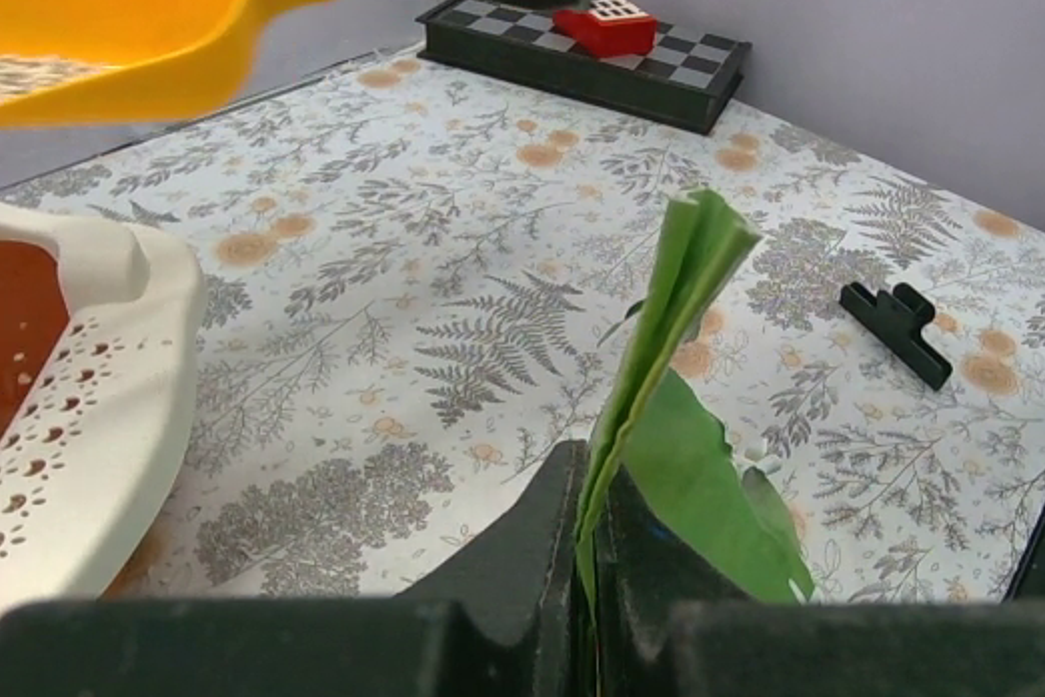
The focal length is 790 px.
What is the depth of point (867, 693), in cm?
3.1
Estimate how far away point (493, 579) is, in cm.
8.2
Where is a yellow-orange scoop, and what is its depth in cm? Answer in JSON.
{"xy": [161, 23], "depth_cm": 27.2}
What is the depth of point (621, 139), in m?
0.732
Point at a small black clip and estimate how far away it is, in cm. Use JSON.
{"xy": [895, 313], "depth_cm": 53.6}
